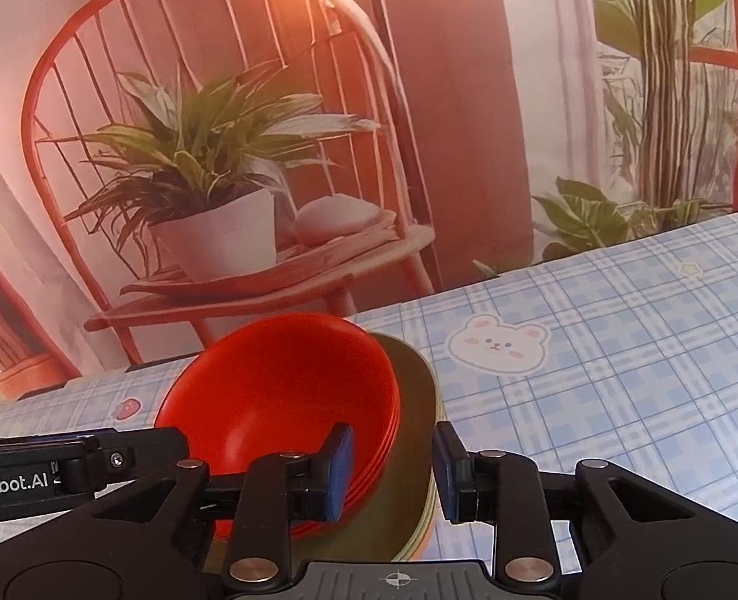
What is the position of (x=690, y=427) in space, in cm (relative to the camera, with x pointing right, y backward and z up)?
(17.0, -19.9, -6.6)

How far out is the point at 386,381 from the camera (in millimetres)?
183

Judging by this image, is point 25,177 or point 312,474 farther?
point 25,177

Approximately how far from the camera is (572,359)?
0.263 meters

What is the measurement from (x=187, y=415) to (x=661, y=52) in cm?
52.1

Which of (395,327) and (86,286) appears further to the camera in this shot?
(86,286)

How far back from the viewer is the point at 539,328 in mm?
292

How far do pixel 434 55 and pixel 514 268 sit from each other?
266 mm

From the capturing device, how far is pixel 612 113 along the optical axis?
16.36 inches

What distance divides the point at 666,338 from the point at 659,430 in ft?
0.233

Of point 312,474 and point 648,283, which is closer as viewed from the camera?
point 312,474

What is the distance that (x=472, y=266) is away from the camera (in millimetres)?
534

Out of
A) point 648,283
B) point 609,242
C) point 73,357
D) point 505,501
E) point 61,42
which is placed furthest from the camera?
point 73,357

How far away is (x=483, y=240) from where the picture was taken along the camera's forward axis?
1.688 feet

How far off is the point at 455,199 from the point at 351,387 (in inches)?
13.13

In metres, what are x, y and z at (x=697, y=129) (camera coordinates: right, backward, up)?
(0.371, -0.413, 0.202)

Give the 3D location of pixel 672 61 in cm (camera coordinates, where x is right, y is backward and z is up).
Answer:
(31.5, -37.1, 25.9)

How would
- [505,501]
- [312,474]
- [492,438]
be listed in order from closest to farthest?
1. [505,501]
2. [312,474]
3. [492,438]

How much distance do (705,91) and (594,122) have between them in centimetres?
14.8

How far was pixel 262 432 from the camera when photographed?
0.679ft

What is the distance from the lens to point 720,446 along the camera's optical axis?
18.3 centimetres

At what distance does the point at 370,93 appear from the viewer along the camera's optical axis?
0.402 metres

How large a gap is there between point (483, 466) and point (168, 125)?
428mm
